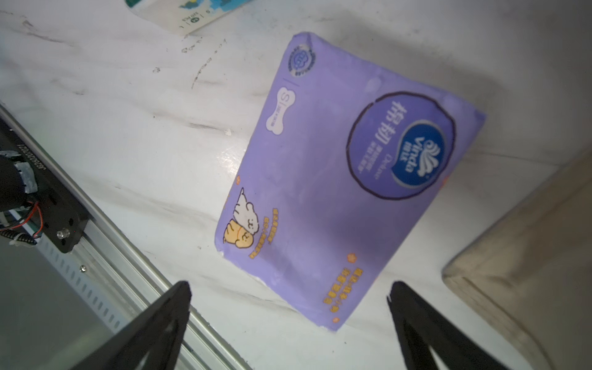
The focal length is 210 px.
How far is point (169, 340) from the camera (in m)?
0.082
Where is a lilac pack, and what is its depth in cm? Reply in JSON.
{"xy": [362, 137], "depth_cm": 9.9}
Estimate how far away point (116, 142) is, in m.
0.216
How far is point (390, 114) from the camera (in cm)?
9.5
